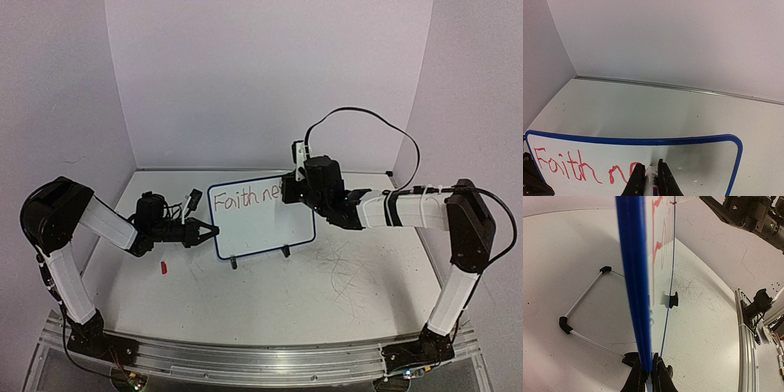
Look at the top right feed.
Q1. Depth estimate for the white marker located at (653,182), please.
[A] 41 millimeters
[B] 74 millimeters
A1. B

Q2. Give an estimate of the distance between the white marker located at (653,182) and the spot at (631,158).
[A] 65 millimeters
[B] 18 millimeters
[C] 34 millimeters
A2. A

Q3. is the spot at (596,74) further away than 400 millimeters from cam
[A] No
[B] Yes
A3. B

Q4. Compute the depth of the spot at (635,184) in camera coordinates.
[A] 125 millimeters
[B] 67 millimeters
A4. B

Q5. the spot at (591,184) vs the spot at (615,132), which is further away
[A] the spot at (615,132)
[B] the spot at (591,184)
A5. A

